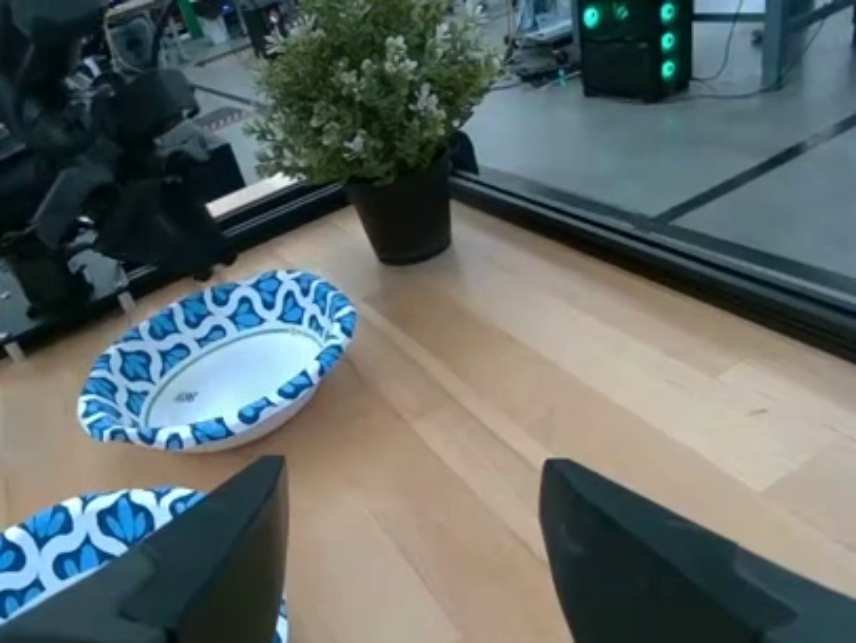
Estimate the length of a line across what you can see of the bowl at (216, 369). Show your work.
Real size ~ 17.7 cm
Opposite edges: (89, 433), (349, 303)
Size in the image = sqrt((349 - 89)**2 + (433 - 303)**2) = 291 px
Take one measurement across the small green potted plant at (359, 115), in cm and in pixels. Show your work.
Real size ~ 13.4 cm
Opposite edges: (262, 89), (449, 140)
Size in the image = sqrt((449 - 262)**2 + (140 - 89)**2) = 194 px
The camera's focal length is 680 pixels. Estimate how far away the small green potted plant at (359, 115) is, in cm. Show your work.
Depth = focal length * real size / size in the image = 680 * 13.4 / 194 = 47.0 cm
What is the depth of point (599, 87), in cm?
363.4
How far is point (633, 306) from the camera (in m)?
0.428
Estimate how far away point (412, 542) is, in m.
0.320
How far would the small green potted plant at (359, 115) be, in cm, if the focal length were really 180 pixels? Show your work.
Depth = focal length * real size / size in the image = 180 * 13.4 / 194 = 12.4 cm
